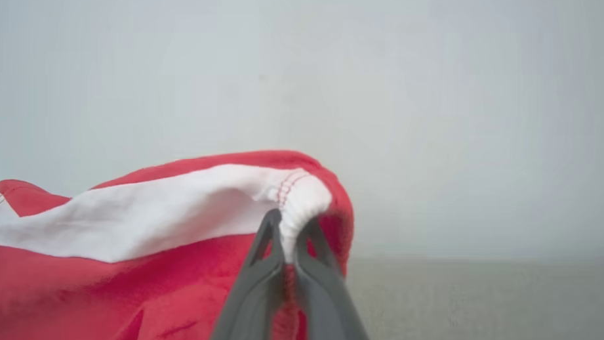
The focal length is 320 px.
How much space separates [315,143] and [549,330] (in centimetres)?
40.0

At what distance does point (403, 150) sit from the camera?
0.50 meters

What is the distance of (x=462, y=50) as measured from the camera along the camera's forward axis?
42.0cm

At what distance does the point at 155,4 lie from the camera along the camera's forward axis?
537 millimetres

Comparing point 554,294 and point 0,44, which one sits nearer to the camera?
point 554,294

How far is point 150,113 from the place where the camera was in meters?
0.63

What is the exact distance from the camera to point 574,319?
20.1cm

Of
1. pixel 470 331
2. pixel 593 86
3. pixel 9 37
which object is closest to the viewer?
pixel 470 331

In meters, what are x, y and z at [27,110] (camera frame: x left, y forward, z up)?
(0.646, 0.739, 0.140)

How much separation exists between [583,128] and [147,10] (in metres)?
0.68

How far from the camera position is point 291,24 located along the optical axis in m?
0.48

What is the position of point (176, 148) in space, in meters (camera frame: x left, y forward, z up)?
(0.252, 0.646, 0.042)

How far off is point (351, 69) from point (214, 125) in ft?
0.88

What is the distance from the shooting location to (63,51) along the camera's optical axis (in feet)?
2.08

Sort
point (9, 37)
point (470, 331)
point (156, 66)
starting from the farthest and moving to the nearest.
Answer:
point (9, 37) > point (156, 66) > point (470, 331)

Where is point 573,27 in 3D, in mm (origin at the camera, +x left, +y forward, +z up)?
(-316, 370, 166)

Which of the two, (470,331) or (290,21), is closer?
(470,331)

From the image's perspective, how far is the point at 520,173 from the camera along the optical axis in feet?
1.50

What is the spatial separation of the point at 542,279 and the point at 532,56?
293 mm

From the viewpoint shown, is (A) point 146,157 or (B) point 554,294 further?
(A) point 146,157

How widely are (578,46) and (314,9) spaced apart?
33.1 cm

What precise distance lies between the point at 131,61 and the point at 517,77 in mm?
624

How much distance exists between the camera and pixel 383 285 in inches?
10.32
